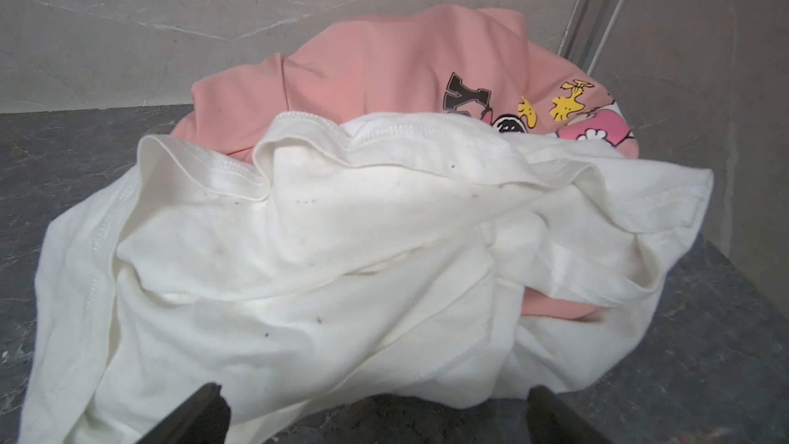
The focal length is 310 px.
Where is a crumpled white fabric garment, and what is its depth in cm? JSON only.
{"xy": [336, 257], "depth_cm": 12.8}
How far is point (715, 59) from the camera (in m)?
0.281
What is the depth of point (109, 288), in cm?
14.0
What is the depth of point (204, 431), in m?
0.081
